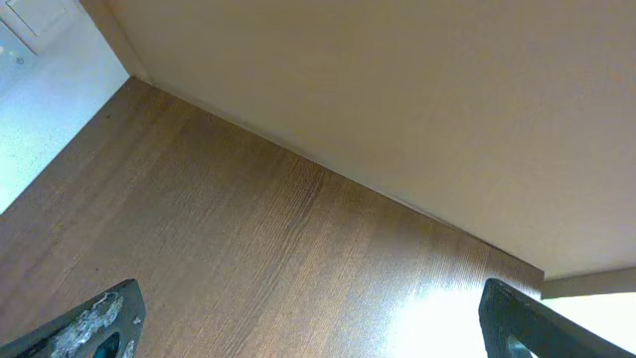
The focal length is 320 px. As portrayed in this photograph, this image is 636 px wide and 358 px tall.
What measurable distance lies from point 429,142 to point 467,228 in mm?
210

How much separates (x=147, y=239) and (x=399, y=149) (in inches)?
15.49

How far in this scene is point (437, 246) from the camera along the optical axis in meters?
0.521

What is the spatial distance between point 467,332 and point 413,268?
118 mm

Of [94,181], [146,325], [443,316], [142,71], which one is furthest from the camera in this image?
[142,71]

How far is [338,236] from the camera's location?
0.513 meters

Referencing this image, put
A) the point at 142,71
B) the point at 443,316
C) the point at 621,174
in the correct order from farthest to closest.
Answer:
the point at 142,71 > the point at 443,316 > the point at 621,174

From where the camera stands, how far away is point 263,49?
14.73 inches

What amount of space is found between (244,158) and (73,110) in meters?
0.288

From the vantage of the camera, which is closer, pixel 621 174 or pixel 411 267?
pixel 621 174

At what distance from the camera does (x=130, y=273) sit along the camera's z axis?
0.466m

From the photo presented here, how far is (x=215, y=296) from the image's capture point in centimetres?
46.4

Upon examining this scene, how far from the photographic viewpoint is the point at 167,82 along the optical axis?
0.561 metres

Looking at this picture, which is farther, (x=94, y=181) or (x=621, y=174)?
(x=94, y=181)

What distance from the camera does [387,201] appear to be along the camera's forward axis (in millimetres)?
543

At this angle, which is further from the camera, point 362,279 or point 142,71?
point 142,71

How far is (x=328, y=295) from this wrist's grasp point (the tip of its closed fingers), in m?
0.408

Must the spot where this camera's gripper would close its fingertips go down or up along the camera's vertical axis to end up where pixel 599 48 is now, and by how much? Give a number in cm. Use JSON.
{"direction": "up", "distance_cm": 12.3}

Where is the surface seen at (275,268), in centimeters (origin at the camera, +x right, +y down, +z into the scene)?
(-5.9, 13.7, 48.5)

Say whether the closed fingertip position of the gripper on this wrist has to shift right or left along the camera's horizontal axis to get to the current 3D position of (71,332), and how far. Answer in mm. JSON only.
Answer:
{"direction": "left", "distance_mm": 51}

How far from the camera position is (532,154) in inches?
12.67

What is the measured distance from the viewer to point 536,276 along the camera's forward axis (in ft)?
1.698

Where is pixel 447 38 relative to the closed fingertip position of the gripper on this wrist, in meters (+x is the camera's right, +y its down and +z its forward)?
(0.108, -0.148, 0.165)

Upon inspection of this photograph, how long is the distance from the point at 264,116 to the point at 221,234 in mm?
195

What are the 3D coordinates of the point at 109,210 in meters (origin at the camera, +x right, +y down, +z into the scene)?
(-0.321, 0.051, 0.501)

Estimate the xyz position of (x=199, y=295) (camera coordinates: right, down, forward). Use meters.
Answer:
(-0.167, 0.170, 0.462)

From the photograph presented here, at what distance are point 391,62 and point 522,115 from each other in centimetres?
12.8
